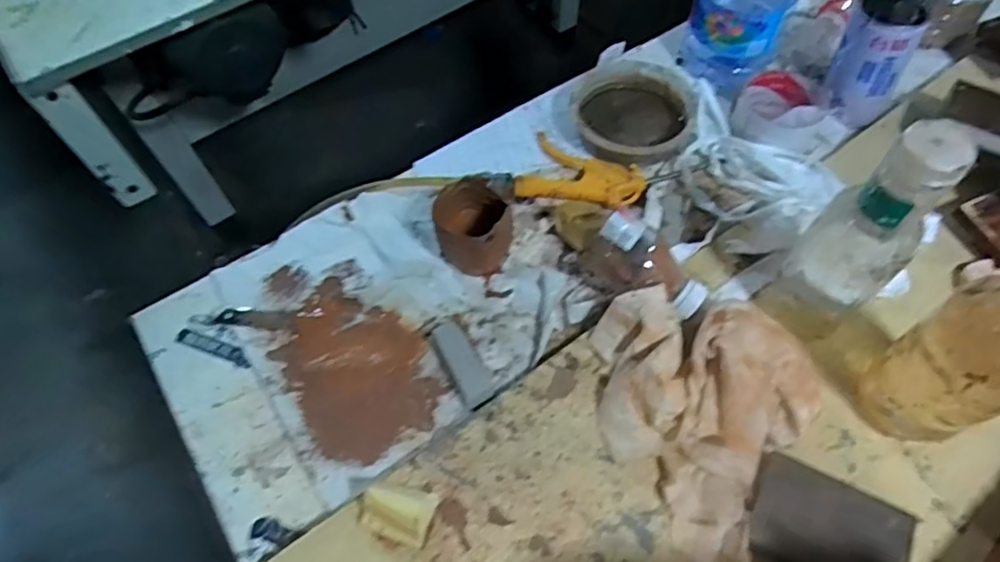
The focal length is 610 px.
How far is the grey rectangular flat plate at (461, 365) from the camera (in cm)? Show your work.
Edges: (440, 323), (484, 402)
Actual span ≈ 7.4 cm
Span in pixels = sqrt((484 - 440)^2 + (402 - 323)^2) = 90 px
Distance from the camera = focal length * actual span / span in pixels = 610 * 7.4 / 90 = 50.2 cm
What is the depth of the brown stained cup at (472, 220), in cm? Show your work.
Edges: (472, 176), (472, 275)
Actual span ≈ 8.8 cm
Span in pixels = 275 - 176 = 99 px
Distance from the camera = focal length * actual span / span in pixels = 610 * 8.8 / 99 = 54.2 cm
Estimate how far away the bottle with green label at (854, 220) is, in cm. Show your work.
Edges: (965, 126), (787, 328)
Actual span ≈ 19.1 cm
Span in pixels = sqrt((965 - 787)^2 + (328 - 126)^2) = 269 px
Distance from the camera = focal length * actual span / span in pixels = 610 * 19.1 / 269 = 43.3 cm
